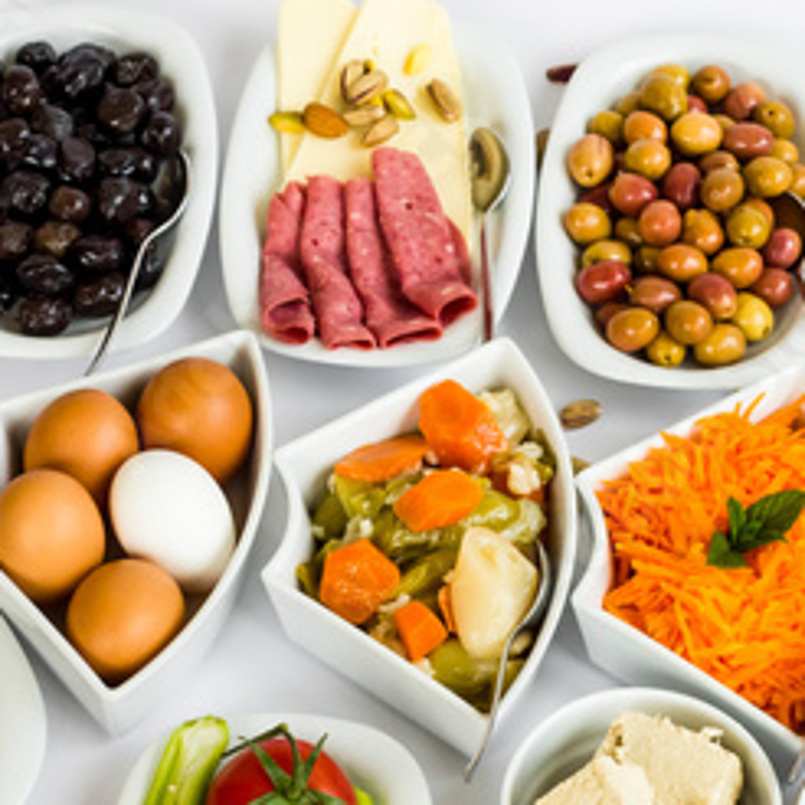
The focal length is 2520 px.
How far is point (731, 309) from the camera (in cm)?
109.3
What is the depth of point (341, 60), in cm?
116.8
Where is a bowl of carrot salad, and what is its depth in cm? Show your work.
Position in the image: (734, 557)
Opposite edges: (721, 705), (757, 387)
Size in the image = sqrt((757 - 721)**2 + (705 - 387)**2) = 320 px
Real size ~ 12.9 cm
Distance from the camera = focal length * real size / size in the image = 2520 * 12.9 / 320 = 101.6 cm
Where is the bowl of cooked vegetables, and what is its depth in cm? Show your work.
Position in the image: (430, 541)
Opposite edges: (394, 705), (479, 348)
Size in the image = sqrt((479 - 394)**2 + (705 - 348)**2) = 367 px
Real size ~ 14.9 cm
Distance from the camera = focal length * real size / size in the image = 2520 * 14.9 / 367 = 102.3 cm
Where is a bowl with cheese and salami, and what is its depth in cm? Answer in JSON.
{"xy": [371, 181], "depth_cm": 115.0}
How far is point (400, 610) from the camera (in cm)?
101.2
